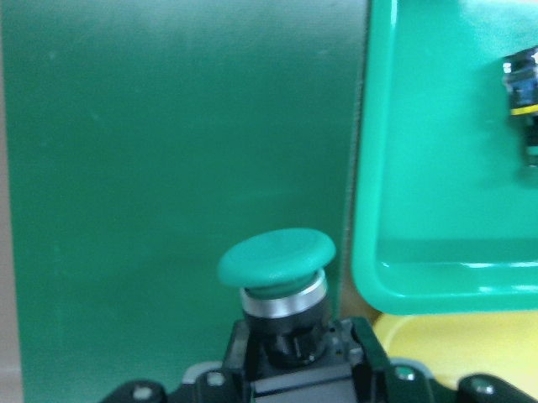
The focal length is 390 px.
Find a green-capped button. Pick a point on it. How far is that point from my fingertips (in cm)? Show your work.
Where the fingertips would meet: pixel (300, 344), depth ≈ 16.0 cm
Green-capped button: pixel (282, 258), depth ≈ 13.9 cm
Ahead = object depth - fingertip depth = 13.9 - 16.0 = -2.1 cm
Right of the fingertips ≈ -0.8 cm
Down from the fingertips ≈ -3.9 cm
Distance = √(ahead² + right² + down²) = √((-2.1)² + (-0.8)² + (-3.9)²) = 4.5 cm
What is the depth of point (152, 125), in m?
0.166
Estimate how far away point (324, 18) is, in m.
0.167
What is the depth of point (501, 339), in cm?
28.6
